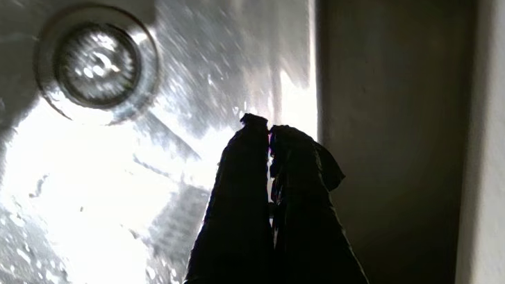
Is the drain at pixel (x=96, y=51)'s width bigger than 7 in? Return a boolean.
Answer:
false
